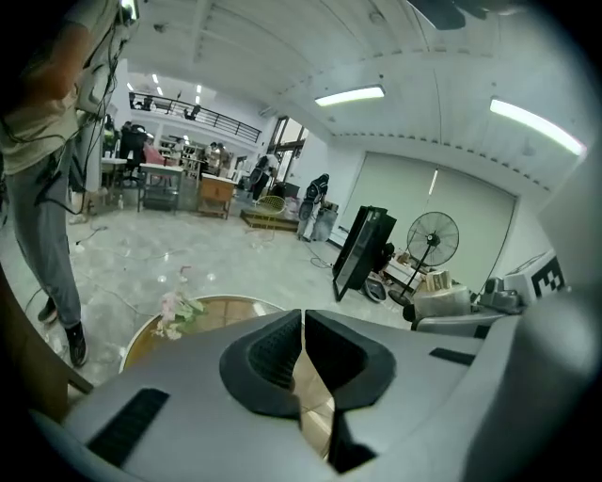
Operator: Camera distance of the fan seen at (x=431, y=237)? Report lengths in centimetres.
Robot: Estimated at 161.4 cm.
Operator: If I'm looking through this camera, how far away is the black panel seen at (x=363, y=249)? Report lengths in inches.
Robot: Looks like 50.4 in.
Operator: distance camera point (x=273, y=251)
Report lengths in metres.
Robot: Its depth is about 2.005 m.
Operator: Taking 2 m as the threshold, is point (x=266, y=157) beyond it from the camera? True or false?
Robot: true
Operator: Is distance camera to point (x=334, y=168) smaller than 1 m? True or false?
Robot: false
